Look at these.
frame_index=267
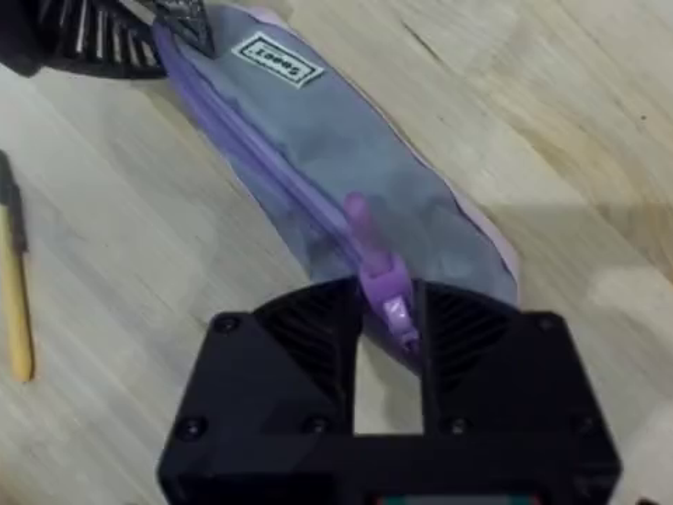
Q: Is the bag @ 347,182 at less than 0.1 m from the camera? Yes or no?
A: No.
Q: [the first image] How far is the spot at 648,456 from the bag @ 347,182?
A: Around 0.227 m.
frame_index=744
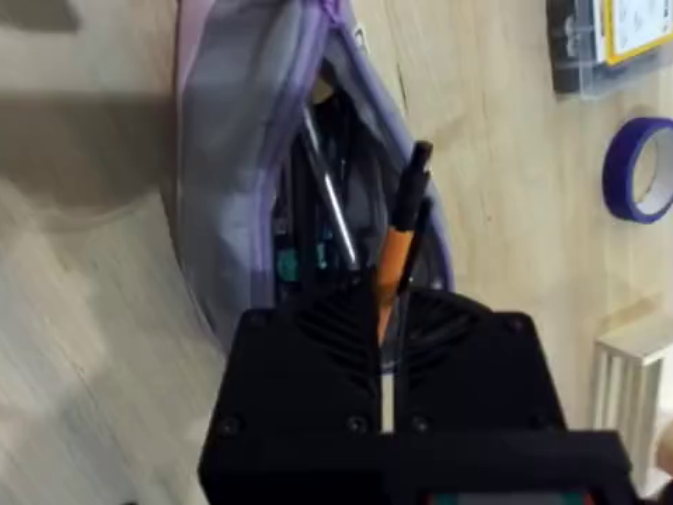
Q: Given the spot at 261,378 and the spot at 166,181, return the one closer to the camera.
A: The spot at 261,378.
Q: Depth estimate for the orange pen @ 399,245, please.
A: Around 0.190 m.
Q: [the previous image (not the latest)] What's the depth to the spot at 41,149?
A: Around 0.340 m.
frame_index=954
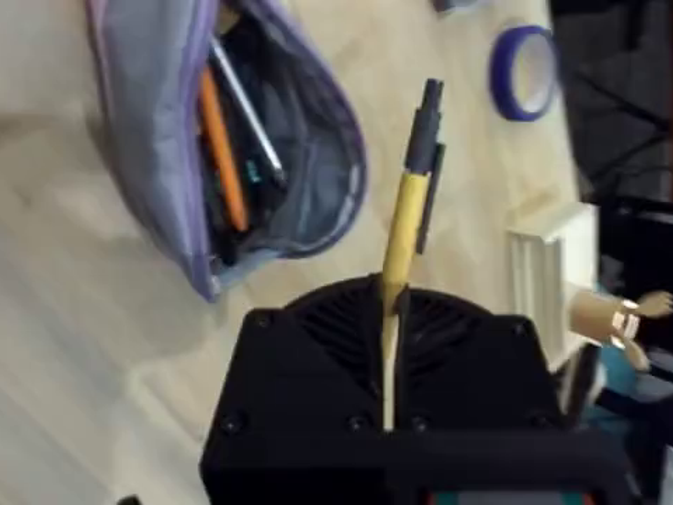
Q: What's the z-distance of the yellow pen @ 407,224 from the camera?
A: Around 0.171 m.
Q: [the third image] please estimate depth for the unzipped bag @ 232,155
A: Around 0.334 m.
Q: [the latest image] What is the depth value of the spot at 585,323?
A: Around 0.592 m.
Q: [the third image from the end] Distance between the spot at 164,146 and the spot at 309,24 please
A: Around 0.113 m.
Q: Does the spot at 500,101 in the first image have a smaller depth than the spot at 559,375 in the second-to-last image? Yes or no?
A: Yes.
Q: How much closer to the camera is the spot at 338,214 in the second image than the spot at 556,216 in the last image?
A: 0.306 m.
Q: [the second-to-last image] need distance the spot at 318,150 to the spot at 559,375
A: Around 0.354 m.
